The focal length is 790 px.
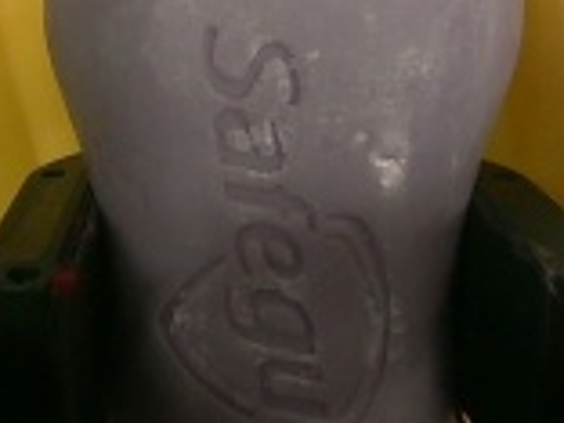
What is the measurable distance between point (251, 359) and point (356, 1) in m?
0.035

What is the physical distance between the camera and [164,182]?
7.3 cm

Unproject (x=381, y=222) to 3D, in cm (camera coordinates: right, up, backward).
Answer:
(0.9, -0.1, -7.5)

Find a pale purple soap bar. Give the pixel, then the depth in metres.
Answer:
(283, 207), 0.073 metres

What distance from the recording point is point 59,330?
0.067 m

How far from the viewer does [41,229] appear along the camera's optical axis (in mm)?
76

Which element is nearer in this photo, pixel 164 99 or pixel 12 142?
pixel 164 99

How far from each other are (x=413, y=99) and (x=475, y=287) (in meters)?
0.022

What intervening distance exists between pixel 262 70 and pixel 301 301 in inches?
0.87

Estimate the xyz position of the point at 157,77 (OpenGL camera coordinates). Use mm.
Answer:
(-12, 12, -71)

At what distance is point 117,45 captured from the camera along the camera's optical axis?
71mm

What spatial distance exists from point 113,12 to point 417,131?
0.030 metres

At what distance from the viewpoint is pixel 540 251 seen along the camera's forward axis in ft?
0.247

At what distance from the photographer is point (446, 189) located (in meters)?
0.078

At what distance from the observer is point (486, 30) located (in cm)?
7.5

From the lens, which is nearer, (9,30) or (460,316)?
(460,316)

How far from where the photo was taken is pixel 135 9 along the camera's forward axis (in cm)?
7.0
